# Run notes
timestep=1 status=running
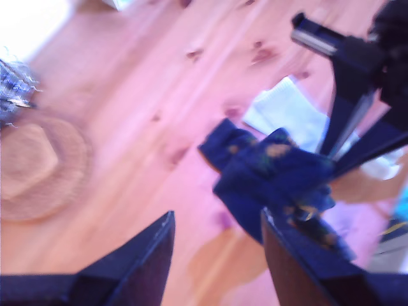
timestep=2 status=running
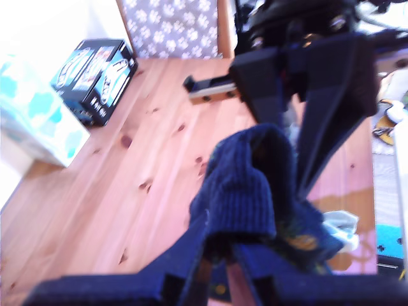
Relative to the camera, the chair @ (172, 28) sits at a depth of 821 mm.
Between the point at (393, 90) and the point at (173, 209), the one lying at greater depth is the point at (393, 90).
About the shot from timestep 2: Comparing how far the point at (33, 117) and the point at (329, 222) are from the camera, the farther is the point at (33, 117).
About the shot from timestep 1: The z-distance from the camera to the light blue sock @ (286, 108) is 484 mm.
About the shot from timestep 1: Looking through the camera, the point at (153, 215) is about 460 mm away.
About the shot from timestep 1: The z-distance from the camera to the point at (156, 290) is 105 mm.
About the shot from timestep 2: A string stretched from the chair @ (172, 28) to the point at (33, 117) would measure 454 mm.
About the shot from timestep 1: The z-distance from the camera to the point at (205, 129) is 507 mm.
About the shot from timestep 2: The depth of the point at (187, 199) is 560 mm.
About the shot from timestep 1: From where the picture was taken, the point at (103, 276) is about 78 mm away.
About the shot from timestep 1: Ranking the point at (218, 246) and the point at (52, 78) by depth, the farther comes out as the point at (52, 78).
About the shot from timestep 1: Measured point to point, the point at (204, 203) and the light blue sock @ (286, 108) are 210 mm apart.
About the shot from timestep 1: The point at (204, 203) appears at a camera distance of 462 mm.
